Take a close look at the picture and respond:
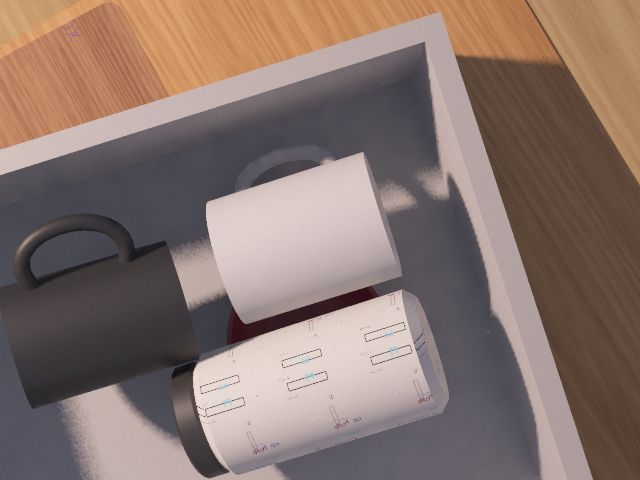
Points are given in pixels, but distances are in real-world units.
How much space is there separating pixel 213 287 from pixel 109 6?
0.651 ft

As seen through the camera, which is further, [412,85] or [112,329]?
[412,85]

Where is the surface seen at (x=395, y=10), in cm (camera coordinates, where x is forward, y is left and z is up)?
(87.6, -5.0, 15.2)

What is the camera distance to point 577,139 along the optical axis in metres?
0.871

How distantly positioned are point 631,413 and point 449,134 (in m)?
0.233

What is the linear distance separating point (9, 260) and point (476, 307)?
0.306m

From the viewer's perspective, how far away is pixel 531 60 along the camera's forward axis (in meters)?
0.874

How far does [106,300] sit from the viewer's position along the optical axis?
753mm

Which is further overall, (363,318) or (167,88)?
(167,88)

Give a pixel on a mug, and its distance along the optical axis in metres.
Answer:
(94, 315), 0.750 metres

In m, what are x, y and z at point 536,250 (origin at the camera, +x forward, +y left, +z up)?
(0.867, -0.142, -0.007)

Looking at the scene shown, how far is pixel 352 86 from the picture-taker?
0.831 m

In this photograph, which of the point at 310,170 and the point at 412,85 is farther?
the point at 412,85

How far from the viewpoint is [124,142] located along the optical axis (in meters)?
0.772

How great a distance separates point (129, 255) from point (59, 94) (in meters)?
0.160

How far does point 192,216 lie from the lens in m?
0.865

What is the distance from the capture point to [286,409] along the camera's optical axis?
0.754 meters

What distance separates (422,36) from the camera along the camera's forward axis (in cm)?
75.4
